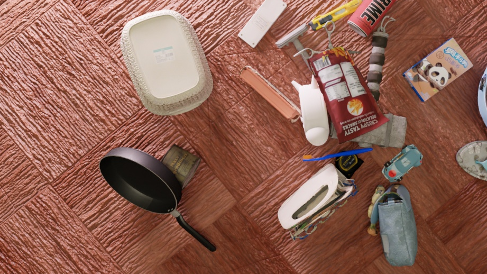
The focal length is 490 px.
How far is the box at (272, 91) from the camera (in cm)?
119.0
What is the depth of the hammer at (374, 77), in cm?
118.2
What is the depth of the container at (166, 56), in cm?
113.7
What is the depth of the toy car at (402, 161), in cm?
120.6
